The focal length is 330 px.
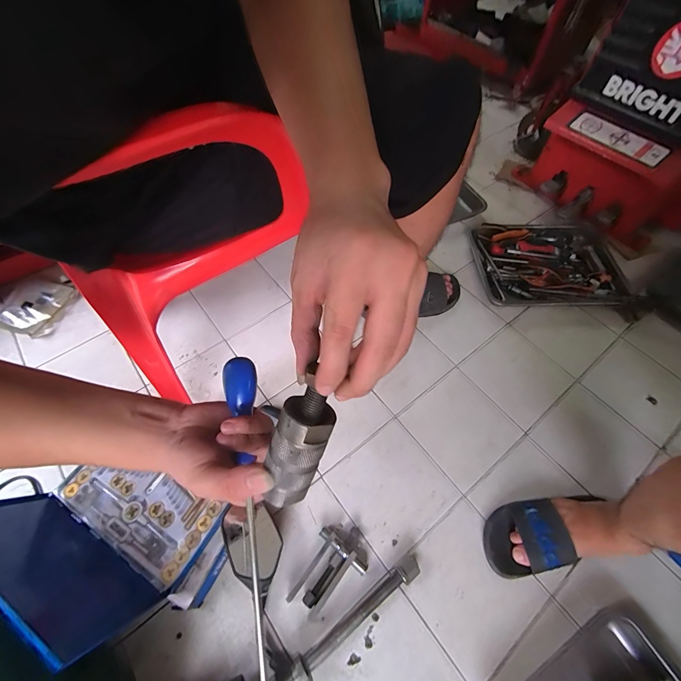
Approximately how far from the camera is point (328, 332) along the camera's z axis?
0.18m

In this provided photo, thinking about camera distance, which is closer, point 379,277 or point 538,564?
point 379,277

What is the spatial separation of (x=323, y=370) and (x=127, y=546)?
603 mm

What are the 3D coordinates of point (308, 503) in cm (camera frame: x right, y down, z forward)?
(-6.1, 31.3, 64.2)

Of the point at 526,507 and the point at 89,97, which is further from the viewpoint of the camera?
the point at 526,507

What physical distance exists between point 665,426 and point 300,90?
0.97 meters

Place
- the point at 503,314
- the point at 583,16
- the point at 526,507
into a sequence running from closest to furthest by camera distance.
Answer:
the point at 526,507 < the point at 503,314 < the point at 583,16

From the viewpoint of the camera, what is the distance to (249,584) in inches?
21.76

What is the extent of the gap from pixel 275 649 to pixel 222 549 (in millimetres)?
173

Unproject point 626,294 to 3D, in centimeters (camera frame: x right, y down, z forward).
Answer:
(75.4, -12.1, 88.1)

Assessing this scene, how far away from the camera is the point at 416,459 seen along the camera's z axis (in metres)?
0.69

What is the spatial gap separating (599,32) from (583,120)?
67.7 centimetres

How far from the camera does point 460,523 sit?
0.64 metres

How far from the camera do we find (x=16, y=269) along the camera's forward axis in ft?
2.99

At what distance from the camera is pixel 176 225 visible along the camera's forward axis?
1.294 ft

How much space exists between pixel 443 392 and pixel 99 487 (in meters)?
0.71

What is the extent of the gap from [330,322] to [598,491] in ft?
2.55

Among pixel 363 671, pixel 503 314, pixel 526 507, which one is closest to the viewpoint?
pixel 363 671

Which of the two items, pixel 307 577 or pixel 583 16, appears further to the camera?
pixel 583 16

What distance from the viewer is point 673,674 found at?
49.4cm

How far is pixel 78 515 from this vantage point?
584 millimetres

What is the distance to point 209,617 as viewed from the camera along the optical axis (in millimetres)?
560

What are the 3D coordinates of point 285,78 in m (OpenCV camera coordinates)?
(-0.041, -0.192, 0.246)
